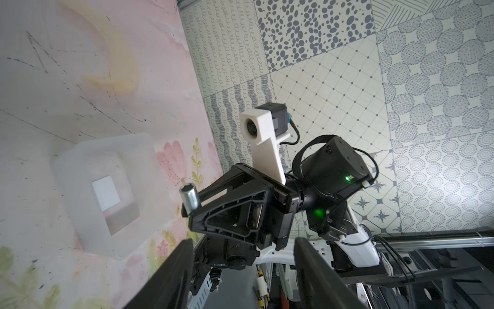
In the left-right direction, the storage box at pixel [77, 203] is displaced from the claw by 21 centimeters left.
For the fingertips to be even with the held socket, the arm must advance 6 centimeters.
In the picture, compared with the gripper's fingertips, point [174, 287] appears lower.
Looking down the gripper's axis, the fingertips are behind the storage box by 11 centimeters.
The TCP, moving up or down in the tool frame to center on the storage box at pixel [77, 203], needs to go 7 centimeters down.
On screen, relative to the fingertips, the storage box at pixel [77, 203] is higher.
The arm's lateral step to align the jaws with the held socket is 5 centimeters left.
